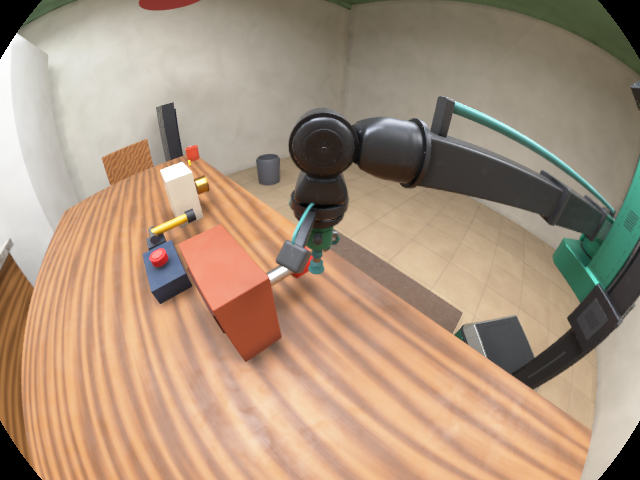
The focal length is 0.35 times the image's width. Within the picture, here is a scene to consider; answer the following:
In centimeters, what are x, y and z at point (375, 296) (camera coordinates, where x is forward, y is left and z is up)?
(44.2, -11.6, -11.8)

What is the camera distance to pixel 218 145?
2583mm

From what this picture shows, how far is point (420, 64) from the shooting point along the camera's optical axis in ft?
7.668

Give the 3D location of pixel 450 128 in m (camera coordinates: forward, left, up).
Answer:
(2.558, -1.905, 1.627)

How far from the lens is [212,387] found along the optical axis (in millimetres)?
273

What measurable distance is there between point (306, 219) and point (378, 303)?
28.2 centimetres

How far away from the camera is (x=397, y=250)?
1783mm

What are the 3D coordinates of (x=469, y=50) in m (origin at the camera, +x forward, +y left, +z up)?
(1.706, -2.024, 2.566)

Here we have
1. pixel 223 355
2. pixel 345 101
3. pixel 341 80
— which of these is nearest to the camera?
pixel 223 355

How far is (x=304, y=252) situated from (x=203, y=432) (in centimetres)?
32.3

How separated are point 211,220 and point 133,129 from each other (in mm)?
2370

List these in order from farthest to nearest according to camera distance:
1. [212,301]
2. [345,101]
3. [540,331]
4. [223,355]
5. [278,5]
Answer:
[345,101] > [278,5] > [540,331] > [223,355] > [212,301]

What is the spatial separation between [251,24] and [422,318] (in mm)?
3483

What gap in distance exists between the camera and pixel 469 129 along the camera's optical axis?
7.709 ft

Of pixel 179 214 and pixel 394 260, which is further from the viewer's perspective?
pixel 394 260

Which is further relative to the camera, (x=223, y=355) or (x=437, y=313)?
(x=437, y=313)

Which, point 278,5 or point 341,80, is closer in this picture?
point 278,5

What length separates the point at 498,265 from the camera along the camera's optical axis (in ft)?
5.440

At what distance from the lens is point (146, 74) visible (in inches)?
55.27

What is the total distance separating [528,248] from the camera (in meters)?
1.890

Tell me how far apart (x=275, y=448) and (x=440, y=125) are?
0.463 metres

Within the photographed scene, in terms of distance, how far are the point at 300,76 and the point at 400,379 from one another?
3.773 metres

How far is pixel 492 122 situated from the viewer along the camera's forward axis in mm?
184
